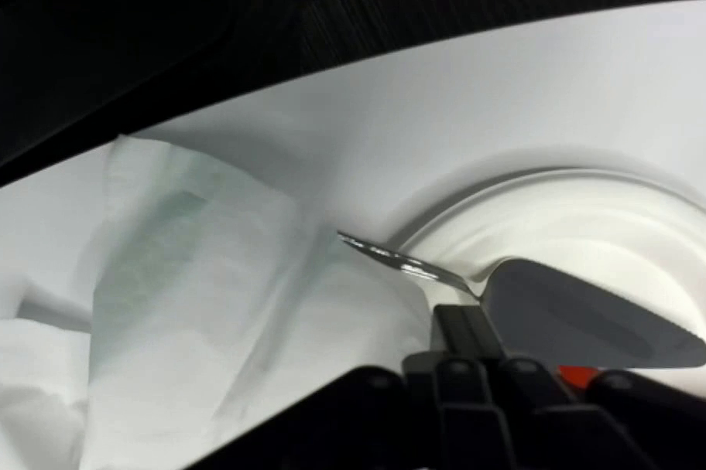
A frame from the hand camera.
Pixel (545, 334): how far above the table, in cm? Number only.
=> 1.8
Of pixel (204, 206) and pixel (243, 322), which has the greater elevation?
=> pixel (243, 322)
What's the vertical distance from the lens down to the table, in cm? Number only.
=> 24.9
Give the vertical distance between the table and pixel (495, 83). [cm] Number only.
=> 0.0
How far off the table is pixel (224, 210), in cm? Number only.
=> 1.9
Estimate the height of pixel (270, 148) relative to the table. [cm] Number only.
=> 0.0
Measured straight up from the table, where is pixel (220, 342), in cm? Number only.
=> 3.8
